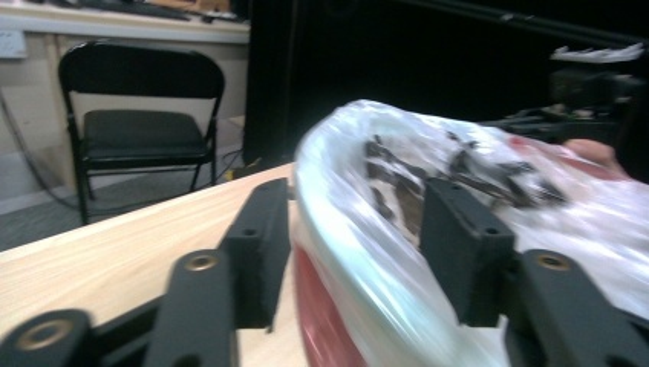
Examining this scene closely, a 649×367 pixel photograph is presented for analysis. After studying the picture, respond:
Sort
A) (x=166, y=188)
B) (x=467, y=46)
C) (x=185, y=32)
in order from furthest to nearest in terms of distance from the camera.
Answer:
(x=166, y=188), (x=185, y=32), (x=467, y=46)

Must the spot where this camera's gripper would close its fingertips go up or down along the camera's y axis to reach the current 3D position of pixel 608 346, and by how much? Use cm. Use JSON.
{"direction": "down", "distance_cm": 1.7}

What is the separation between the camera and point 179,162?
115.9cm

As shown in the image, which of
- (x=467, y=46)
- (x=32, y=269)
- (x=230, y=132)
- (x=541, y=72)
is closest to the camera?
(x=32, y=269)

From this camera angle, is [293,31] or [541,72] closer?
[541,72]

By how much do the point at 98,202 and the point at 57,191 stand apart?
6.82 inches

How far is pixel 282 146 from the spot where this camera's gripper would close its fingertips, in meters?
1.697

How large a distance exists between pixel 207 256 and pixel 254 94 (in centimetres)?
153.9

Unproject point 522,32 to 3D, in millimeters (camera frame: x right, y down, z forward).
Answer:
(665, -501, 1096)

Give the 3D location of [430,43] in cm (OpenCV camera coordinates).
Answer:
(41.8, -54.4, 128.6)

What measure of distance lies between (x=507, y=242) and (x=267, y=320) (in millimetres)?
58

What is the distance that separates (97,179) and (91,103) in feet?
1.359

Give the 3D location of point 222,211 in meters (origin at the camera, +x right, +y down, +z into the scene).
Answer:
(-0.159, 0.046, 0.523)

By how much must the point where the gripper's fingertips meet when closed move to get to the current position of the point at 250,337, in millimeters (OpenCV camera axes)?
(-88, 157, 237)

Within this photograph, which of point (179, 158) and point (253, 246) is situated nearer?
point (253, 246)

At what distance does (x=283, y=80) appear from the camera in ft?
5.209

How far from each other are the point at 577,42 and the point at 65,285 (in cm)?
136.9

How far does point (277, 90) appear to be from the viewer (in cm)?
159.2

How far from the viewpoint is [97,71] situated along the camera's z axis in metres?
0.890

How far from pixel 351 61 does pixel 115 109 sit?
1012 mm

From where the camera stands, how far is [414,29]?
4.316 ft

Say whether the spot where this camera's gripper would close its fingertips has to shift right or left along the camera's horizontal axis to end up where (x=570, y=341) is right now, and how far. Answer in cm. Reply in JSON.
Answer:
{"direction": "right", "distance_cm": 2.6}

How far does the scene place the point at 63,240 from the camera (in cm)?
40.4

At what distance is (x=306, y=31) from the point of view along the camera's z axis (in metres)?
1.546

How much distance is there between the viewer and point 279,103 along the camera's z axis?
1634 mm

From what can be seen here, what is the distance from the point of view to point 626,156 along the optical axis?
286mm

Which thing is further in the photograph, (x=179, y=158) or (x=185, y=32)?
(x=185, y=32)
